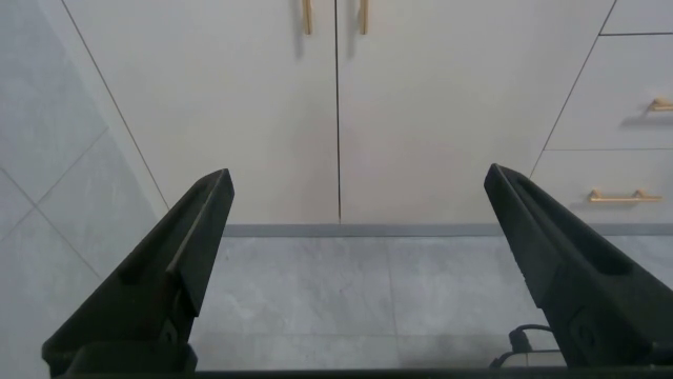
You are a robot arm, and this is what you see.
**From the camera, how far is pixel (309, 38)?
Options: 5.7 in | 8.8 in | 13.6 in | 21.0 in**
21.0 in

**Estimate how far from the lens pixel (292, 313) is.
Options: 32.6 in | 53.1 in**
32.6 in

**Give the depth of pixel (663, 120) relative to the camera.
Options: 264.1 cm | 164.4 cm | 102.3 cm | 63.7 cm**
63.7 cm

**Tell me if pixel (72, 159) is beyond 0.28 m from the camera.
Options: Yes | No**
Yes

